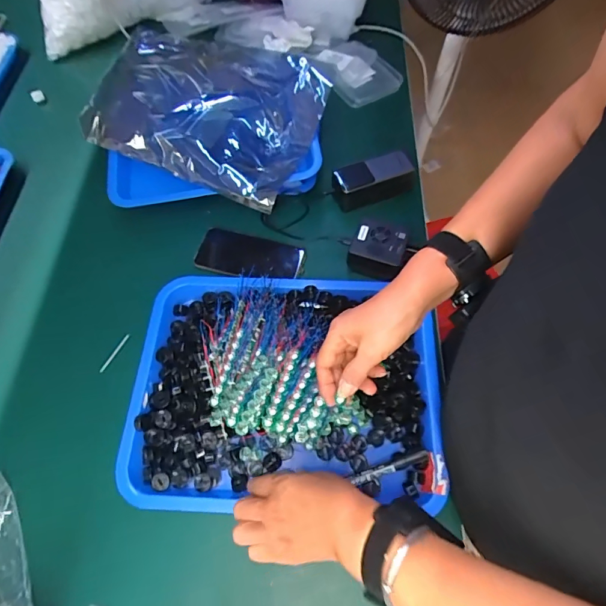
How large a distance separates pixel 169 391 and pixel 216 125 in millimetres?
411

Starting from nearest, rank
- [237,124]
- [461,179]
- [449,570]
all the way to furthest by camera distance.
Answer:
1. [449,570]
2. [237,124]
3. [461,179]

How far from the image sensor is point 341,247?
65.7 centimetres

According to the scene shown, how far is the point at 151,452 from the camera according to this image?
0.50 m

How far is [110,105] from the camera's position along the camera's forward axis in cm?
66.2

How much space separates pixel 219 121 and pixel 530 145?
458mm

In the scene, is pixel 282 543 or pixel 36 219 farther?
pixel 36 219

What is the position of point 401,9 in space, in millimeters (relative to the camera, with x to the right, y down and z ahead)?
(209, -620, 878)

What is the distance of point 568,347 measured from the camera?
0.23m

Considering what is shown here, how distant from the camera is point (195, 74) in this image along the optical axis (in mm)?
692

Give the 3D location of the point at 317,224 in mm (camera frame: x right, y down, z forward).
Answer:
(25, -133, 706)

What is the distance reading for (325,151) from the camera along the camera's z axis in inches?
32.71

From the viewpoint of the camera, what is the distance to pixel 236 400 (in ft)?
1.56

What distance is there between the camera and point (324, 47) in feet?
2.80

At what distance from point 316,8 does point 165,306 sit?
25.87 inches

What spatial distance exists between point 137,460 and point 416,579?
0.34 m

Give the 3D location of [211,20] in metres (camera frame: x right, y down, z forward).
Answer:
(-0.181, -0.556, 0.818)

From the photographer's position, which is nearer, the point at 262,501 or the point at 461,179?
the point at 262,501

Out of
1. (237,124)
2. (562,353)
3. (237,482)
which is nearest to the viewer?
(562,353)

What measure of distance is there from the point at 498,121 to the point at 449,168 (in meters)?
0.24

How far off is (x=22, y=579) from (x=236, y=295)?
1.329 feet

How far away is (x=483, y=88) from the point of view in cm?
152.4

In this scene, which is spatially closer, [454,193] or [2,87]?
[2,87]
